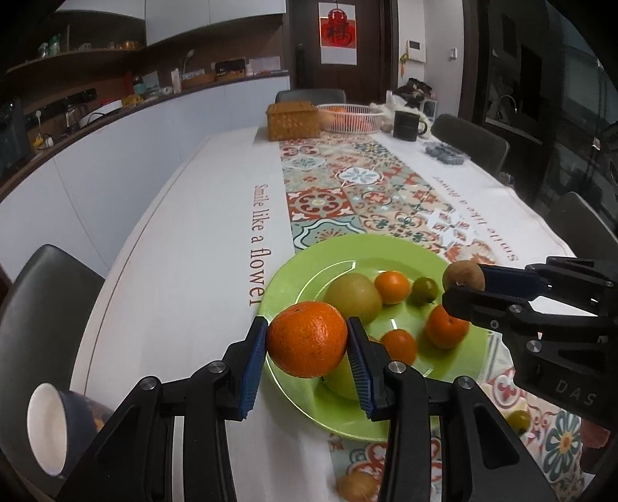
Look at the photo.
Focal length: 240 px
Along the viewing direction, how far away is the surface at <302, 98> in centimeters? Answer in a sentence.
The surface at <302, 98> is at a depth of 97.8 cm.
distance camera the surface at <172, 271>
In centimeters, please. Answer in a sentence.
Relative to the camera, the surface at <172, 271> sits at a depth of 27.8 cm.
What depth would a depth sensor at the camera report for the surface at <214, 230> in centimeters? Answer in a sentence.
The range from the camera to the surface at <214, 230> is 33.4 cm.
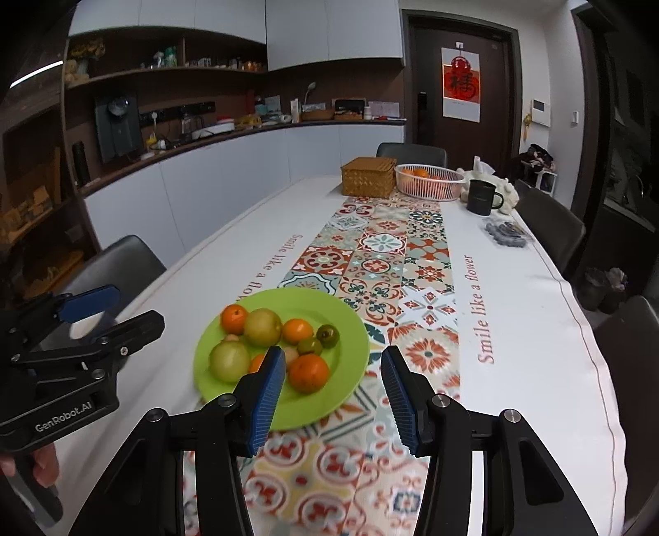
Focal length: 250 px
Along the viewing direction, how far away is the surface at <164, 253> in centimeters? Answer in a sentence.
The surface at <164, 253> is at a depth of 96.0 cm.
distance camera the surface at <233, 88>
In centimeters, please. Answer in a sentence.
Relative to the camera, the surface at <233, 88> sits at a depth of 150.4 cm.
What depth would a depth sensor at the camera report for the surface at <320, 76> in centimeters? Answer in a sentence.
The range from the camera to the surface at <320, 76> is 157.8 cm.
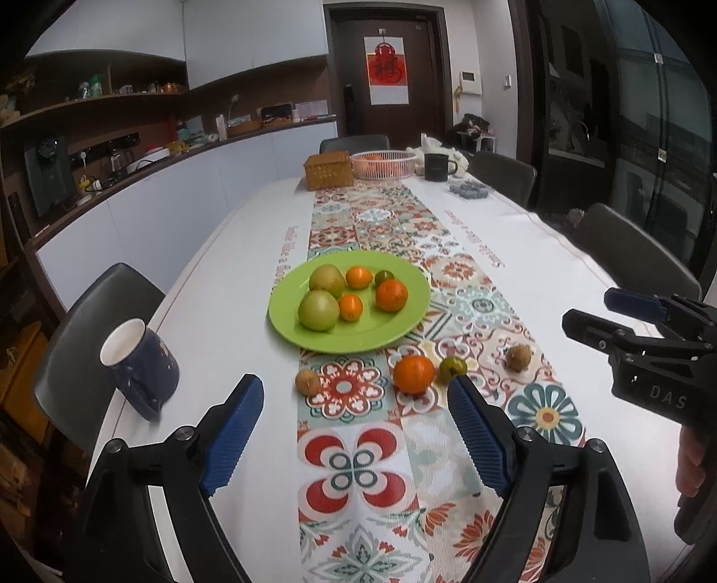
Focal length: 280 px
Along the viewing direction, how far away is the surface at <527, 268> in centimeters? Answer in a sentence.
The surface at <527, 268> is at a depth of 41.6 cm.
distance camera the surface at <485, 113>
In centimeters, please. Answer in a sentence.
Relative to the camera, the surface at <485, 113> sits at a depth of 171.0 cm.
What depth would a depth sensor at the camera report for the surface at <427, 107> in centimeters? Answer in a sentence.
The range from the camera to the surface at <427, 107> is 190.6 cm.
